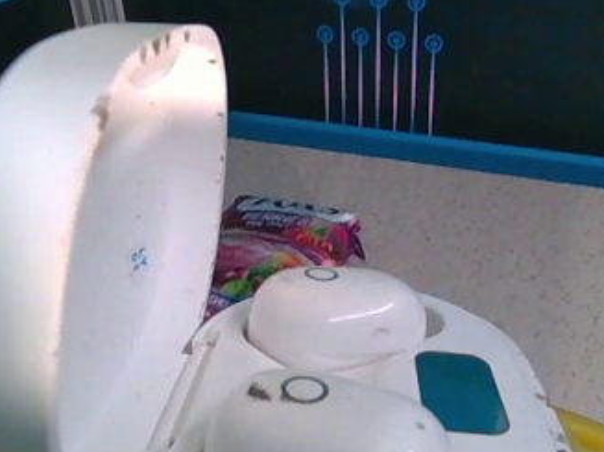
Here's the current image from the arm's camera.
**Question:** Which is nearest the camera out of the point at (490, 63) and the point at (591, 275)?
**Answer:** Closer: the point at (591, 275)

**Question:** Is it the point at (569, 393) or the point at (499, 233) that's closer to the camera?
**Answer:** The point at (569, 393) is closest.

**Question:** From this vantage point, how far off is the point at (298, 185)?
**Answer:** 63.6 centimetres.

**Question:** Tell me the distance from the viewpoint to the point at (237, 425).
**Answer:** The depth is 6.2 centimetres.

**Question:** How far is the point at (490, 63) to the point at (499, 233)?
**Answer:** I'd say 19.0 centimetres.

